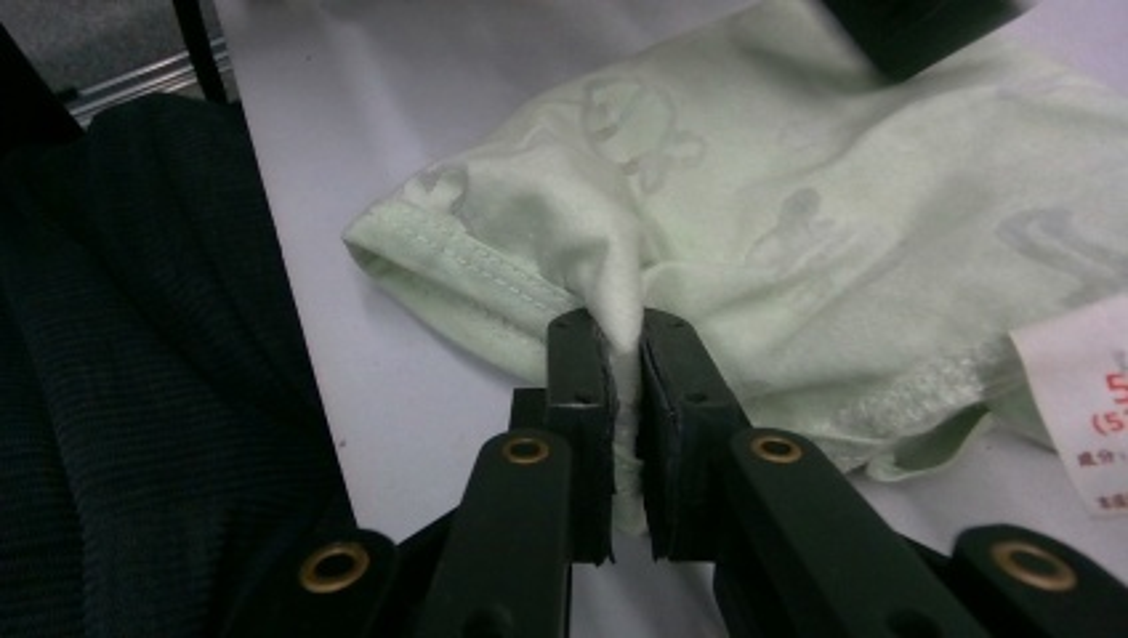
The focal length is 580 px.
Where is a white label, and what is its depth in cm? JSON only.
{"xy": [1076, 346], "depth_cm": 8.5}
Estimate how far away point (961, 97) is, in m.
0.118
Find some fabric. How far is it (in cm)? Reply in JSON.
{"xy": [171, 471], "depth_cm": 18.4}
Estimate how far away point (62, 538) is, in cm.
16.5
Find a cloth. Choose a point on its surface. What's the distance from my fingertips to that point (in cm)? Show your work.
Where the fingertips would meet: pixel (608, 352), depth: about 11.2 cm
Cloth: pixel (860, 219), depth: about 10.4 cm
Ahead = object depth - fingertip depth = 10.4 - 11.2 = -0.8 cm
Right of the fingertips: about 4.5 cm
Down from the fingertips: about -2.4 cm
Total distance = sqrt(ahead^2 + right^2 + down^2) = sqrt((-0.8)^2 + 4.5^2 + (-2.4)^2) = 5.2 cm
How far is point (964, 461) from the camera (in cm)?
9.4
